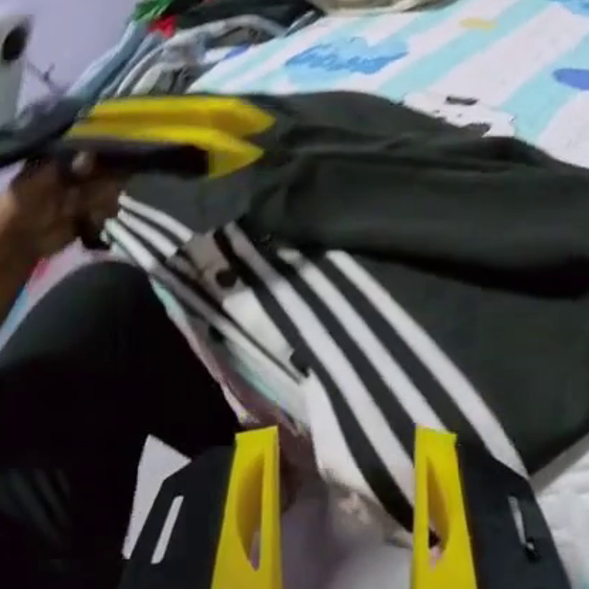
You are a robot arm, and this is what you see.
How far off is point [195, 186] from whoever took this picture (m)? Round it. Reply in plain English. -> In camera coordinates, point [195, 186] has a depth of 0.44 m.
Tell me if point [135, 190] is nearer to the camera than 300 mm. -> no
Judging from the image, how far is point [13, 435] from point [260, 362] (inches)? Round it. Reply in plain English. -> The distance separating point [13, 435] and point [260, 362] is roughly 10 in.
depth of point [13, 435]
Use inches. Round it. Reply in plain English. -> Point [13, 435] sits 12 in from the camera.
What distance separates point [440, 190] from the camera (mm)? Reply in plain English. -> The camera sees point [440, 190] at a depth of 248 mm.
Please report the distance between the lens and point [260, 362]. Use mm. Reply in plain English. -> The distance between the lens and point [260, 362] is 273 mm.
